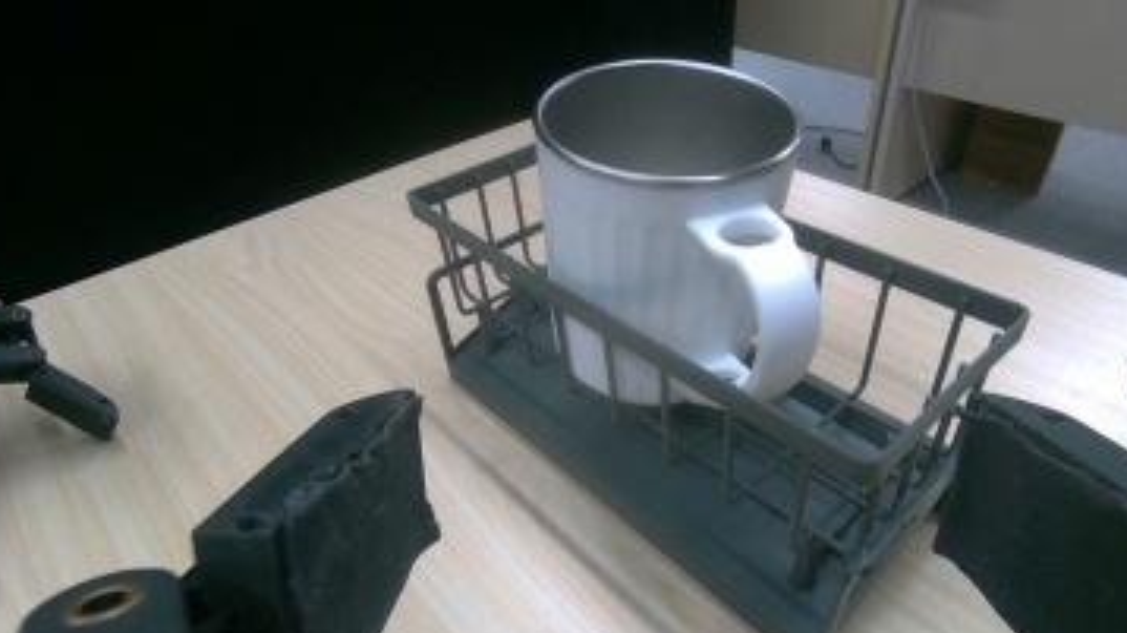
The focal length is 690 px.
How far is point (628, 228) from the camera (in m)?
0.202
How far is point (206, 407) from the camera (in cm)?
35.4
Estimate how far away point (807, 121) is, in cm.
226.8
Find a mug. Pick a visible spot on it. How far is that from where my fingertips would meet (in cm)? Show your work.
Where the fingertips would meet: pixel (676, 417), depth ≈ 11.2 cm
Mug: pixel (665, 133), depth ≈ 26.5 cm
Ahead = object depth - fingertip depth = 26.5 - 11.2 = 15.3 cm
Right of the fingertips ≈ 0.8 cm
Down from the fingertips ≈ -10.1 cm
Straight-line distance = sqrt(ahead^2 + right^2 + down^2) = sqrt(15.3^2 + 0.8^2 + (-10.1)^2) = 18.4 cm
